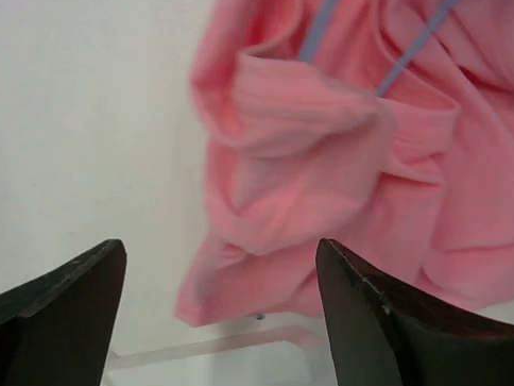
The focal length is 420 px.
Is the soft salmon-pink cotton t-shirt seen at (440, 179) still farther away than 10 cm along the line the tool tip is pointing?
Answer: No.
